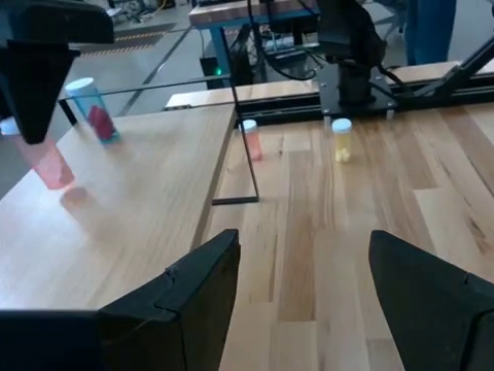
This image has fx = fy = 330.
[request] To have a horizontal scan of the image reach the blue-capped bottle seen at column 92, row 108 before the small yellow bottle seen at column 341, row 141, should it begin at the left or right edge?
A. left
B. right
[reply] A. left
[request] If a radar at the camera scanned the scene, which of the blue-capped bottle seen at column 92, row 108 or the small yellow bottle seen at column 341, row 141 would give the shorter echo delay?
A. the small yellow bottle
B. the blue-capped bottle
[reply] B. the blue-capped bottle
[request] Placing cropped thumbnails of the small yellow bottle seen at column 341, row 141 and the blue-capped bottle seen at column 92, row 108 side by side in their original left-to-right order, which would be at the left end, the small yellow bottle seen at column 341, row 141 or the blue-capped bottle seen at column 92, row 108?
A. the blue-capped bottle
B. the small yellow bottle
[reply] A. the blue-capped bottle
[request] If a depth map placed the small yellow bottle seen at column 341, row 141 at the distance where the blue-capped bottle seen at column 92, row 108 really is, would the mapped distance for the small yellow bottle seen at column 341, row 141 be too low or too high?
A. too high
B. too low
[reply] B. too low
